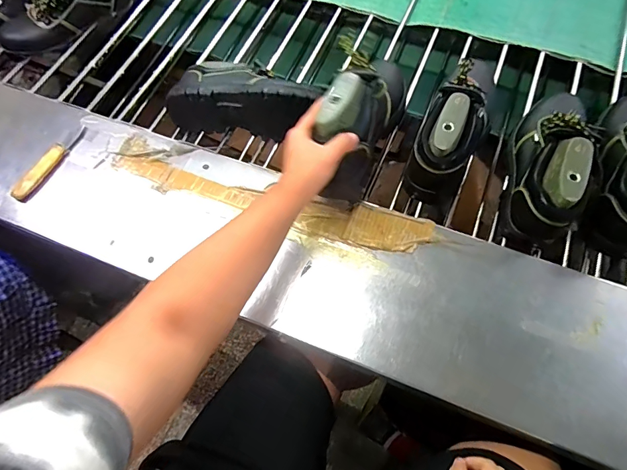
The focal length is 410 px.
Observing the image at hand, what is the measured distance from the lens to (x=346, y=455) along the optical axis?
3.934ft

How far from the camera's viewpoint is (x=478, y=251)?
0.60 m

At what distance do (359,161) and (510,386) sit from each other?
363 mm

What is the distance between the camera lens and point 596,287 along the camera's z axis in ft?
1.90

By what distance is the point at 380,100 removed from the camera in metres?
0.61

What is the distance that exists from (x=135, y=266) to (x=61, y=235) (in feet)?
0.46

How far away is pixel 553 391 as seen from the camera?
53.2cm

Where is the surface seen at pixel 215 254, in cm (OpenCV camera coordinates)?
(-11.0, 2.2, 45.5)

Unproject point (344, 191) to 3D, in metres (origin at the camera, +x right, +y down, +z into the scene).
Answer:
(0.046, -0.063, 0.594)

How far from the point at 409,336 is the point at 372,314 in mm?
58

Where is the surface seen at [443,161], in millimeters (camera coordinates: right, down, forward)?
(189, -108, 594)

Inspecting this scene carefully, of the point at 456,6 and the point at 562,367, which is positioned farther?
the point at 456,6

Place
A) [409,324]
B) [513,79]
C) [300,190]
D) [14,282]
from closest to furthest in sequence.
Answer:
[300,190] < [409,324] < [14,282] < [513,79]

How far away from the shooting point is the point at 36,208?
0.69m

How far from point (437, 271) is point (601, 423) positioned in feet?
0.89

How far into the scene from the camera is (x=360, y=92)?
0.56m

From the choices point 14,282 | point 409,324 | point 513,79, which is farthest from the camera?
point 513,79

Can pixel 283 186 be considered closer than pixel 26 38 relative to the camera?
Yes

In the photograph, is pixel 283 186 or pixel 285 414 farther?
pixel 285 414

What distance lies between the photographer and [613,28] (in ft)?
2.85

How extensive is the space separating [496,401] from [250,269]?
0.36 metres

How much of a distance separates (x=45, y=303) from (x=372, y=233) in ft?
2.54

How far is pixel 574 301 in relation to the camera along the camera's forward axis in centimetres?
57.5
